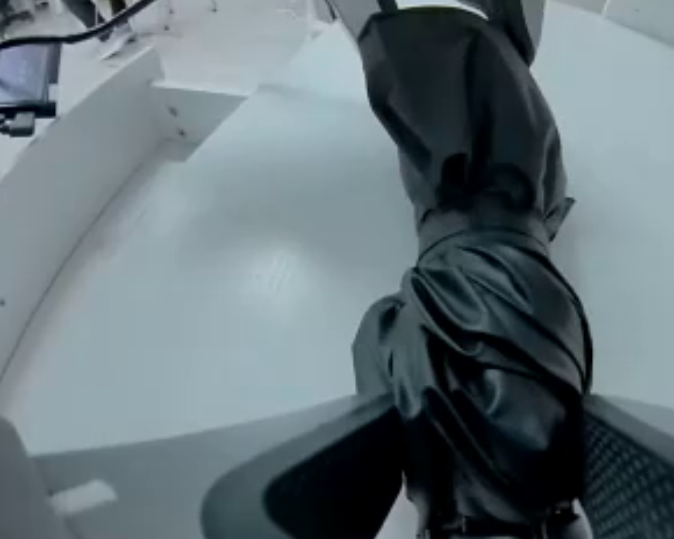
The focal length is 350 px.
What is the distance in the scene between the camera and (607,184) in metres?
0.233

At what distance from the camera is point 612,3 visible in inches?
15.90

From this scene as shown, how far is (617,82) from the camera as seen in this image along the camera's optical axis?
1.064 feet

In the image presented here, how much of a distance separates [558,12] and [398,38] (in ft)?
1.953

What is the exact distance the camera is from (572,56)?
14.38 inches

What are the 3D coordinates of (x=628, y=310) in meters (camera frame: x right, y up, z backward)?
(0.181, -0.032, -0.173)

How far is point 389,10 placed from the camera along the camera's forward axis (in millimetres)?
148

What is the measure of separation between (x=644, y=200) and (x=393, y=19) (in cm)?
25.4

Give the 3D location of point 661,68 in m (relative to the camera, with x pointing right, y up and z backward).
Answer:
(0.494, 0.337, -0.349)

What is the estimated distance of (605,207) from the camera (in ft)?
0.723

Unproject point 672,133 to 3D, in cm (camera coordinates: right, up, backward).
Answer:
(37.2, 16.0, -26.0)

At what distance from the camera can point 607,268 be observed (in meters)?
0.192

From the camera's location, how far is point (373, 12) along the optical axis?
0.492ft

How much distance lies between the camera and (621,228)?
0.207 meters

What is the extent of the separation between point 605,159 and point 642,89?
220 mm
